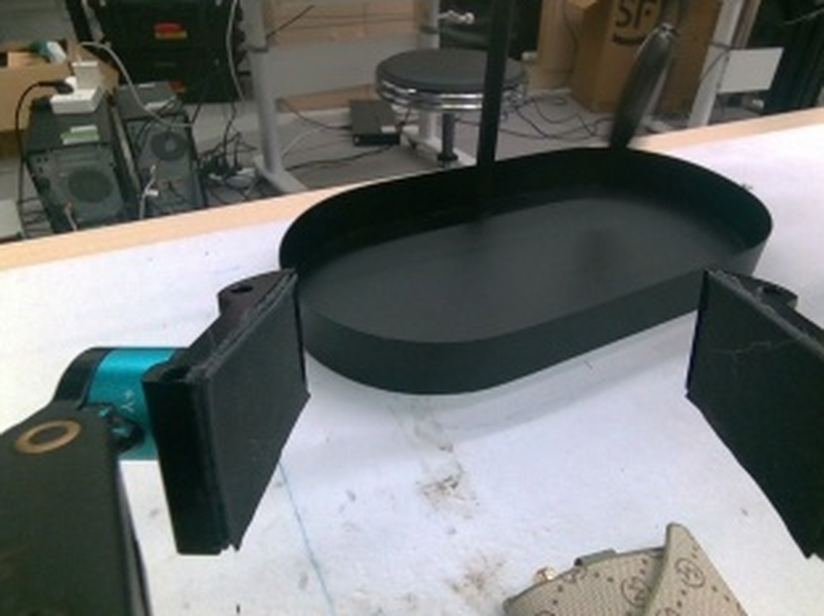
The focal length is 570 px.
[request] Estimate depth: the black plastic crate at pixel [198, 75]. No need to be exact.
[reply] about 242 centimetres
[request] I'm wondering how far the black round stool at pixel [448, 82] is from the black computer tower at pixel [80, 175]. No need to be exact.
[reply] about 83 centimetres
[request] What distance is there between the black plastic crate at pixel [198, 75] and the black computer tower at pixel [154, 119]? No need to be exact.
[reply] about 118 centimetres
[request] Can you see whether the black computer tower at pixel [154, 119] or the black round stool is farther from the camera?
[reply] the black computer tower
